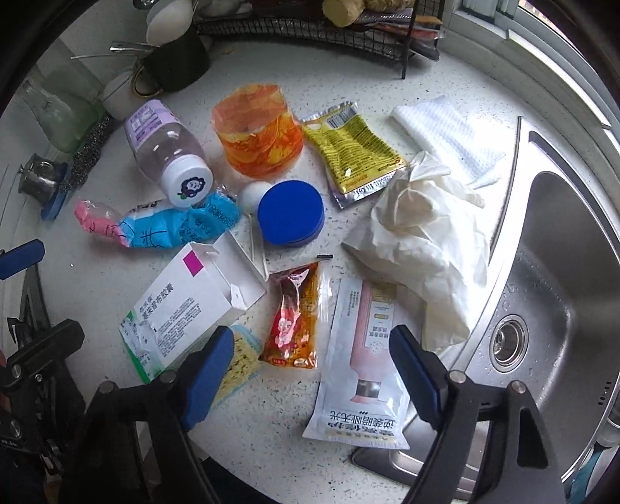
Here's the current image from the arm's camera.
Question: how far away is the spot at [347, 134] from the camera in this shot
Measure in inches. Reply in plain English.
Answer: From the viewpoint of this photo, the spot at [347, 134] is 6.7 in away.

Question: Depth to the spot at [340, 92], please. Measure in inches. Reply in plain English.
Answer: The scene depth at the spot at [340, 92] is 7.3 in.

Question: Compute the depth of the red sauce packet seen at [293, 316] in camera coordinates. Measure in inches. Reply in plain English.
Answer: The scene depth at the red sauce packet seen at [293, 316] is 5.7 in.

Question: Checking: how far is the spot at [316, 155] from my camera right now (inches)? Reply in plain English.
Answer: The depth of the spot at [316, 155] is 6.7 in.

Question: i need the depth for the spot at [488, 137]
Measure in inches. Reply in plain English.
Answer: From the lens, the spot at [488, 137] is about 6.1 in away.

